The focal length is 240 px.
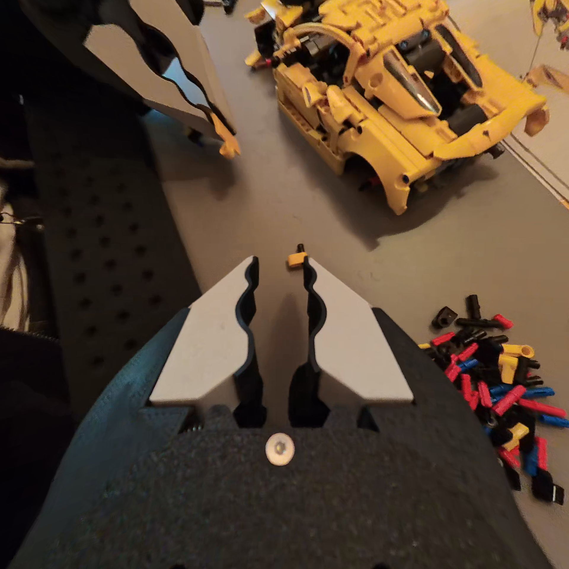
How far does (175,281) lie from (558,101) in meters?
0.343

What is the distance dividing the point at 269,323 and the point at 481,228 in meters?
0.173

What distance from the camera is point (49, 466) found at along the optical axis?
0.477 ft

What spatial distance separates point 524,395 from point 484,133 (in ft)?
0.521

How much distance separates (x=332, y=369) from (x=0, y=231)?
0.331m

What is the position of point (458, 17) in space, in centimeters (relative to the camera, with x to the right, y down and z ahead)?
(14.4, -22.1, 19.8)

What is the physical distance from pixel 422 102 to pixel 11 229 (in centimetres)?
36.2

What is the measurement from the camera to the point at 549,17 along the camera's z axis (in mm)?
197

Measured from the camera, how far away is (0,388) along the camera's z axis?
0.148m

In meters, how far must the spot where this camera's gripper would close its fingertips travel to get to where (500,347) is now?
0.143

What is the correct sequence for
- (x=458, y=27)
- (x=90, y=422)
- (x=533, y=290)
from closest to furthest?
1. (x=90, y=422)
2. (x=533, y=290)
3. (x=458, y=27)

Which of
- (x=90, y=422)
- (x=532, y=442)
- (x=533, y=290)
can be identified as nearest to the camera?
(x=90, y=422)

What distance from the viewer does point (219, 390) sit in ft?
0.214

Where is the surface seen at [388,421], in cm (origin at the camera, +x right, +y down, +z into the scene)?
(2.5, 3.3, 5.8)

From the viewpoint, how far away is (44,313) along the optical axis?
221 mm

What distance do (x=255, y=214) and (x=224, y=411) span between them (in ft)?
0.553

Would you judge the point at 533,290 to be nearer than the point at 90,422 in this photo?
No

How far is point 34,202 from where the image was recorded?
0.839ft

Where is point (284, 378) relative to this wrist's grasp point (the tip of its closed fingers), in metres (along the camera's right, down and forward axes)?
(0.001, 0.079, 0.010)

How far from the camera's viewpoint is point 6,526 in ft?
0.422

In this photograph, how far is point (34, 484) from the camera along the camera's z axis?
0.139 m

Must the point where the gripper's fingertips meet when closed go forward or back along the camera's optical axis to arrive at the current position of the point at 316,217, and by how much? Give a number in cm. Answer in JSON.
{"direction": "forward", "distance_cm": 4.3}

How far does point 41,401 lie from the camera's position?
6.12 inches

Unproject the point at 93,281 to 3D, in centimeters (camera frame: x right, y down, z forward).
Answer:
(-13.9, -0.2, 17.4)

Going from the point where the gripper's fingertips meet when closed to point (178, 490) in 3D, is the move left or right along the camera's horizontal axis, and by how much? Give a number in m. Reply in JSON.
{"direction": "left", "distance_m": 0.019}

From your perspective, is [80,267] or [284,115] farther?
[284,115]

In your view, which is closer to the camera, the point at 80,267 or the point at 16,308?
the point at 80,267
